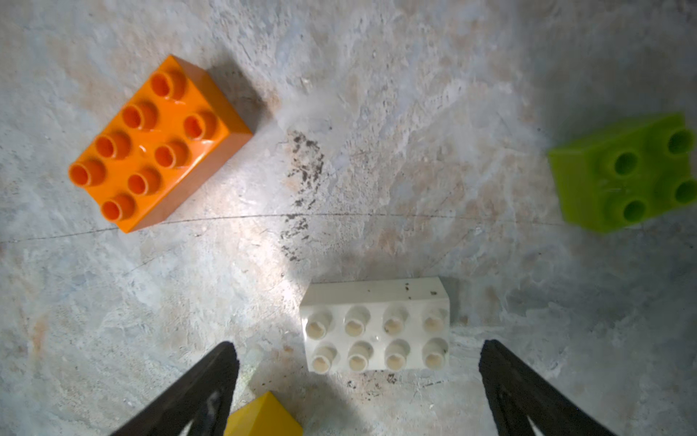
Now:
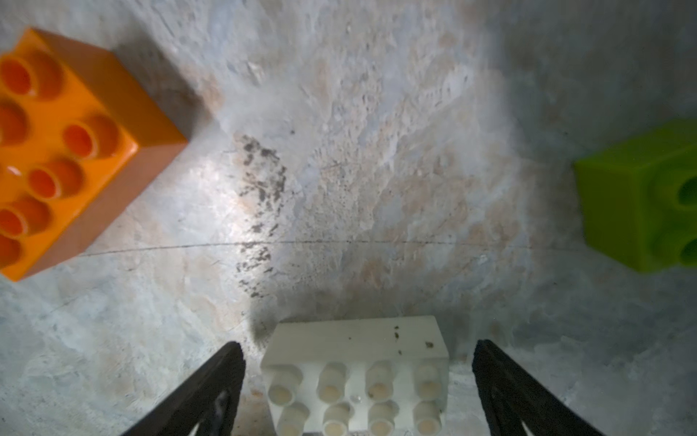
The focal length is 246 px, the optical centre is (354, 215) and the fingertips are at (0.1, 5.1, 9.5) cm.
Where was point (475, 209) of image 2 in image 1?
[470, 189]
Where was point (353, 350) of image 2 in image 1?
[372, 297]
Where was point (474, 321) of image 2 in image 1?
[473, 285]
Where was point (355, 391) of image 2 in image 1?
[374, 332]
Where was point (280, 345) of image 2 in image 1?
[314, 294]
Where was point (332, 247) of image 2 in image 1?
[357, 219]
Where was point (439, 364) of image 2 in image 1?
[442, 306]
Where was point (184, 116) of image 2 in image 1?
[252, 116]
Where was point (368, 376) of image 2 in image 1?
[385, 317]
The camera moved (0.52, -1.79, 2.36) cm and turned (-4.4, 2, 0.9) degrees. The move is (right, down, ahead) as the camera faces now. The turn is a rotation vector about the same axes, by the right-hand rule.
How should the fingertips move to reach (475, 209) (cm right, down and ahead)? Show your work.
In image 1: (470, 189)
Lens distortion: small
Corrected for the turn = (470, 189) rotated by (4.4, -2, -0.9) degrees = (460, 169)
Disparity in y = 169 − 209 = -40 px
Pixels from centre = 169 − 215 = -46 px
Depth = (focal length × move down − pixels from centre × move ahead) ÷ disparity = (246 × (-1.79) − (-46) × 2.36) ÷ (-40) = (-440.34 − (-108.56)) ÷ (-40) = -331.78 ÷ (-40) = 8.3 cm
Right of the camera = (x − centre x) × depth ÷ focal length = (475 − 354) × 8.3 ÷ 246 = 4.1 cm
Down from the camera = (y − centre y) × depth ÷ focal length = (209 − 215) × 8.3 ÷ 246 = -0.2 cm
From the fingertips = (right, down, depth) − fingertips = (4.1, -0.2, 8.3) − (0.1, 5.1, 9.5) = (4.0, -5.3, -1.2) cm
If I closed now, would that point be between the fingertips? no
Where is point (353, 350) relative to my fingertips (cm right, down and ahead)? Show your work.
In image 1: (372, 297)
Lens distortion: small
Corrected for the turn = (372, 297) rotated by (4.4, -2, -0.9) degrees = (364, 276)
Disparity in y = 276 − 350 = -74 px
Pixels from centre = 276 − 215 = 61 px
Depth = (focal length × move down − pixels from centre × move ahead) ÷ disparity = (246 × (-1.79) − 61 × 2.36) ÷ (-74) = (-440.34 − 143.96) ÷ (-74) = -584.3 ÷ (-74) = 7.9 cm
Right of the camera ≈ 0.0 cm
Down from the camera ≈ 4.1 cm
From the fingertips = (right, down, depth) − fingertips = (0.0, 4.1, 7.9) − (0.1, 5.1, 9.5) = (-0.1, -1.0, -1.6) cm
If I closed now, would that point be between the fingertips? maybe
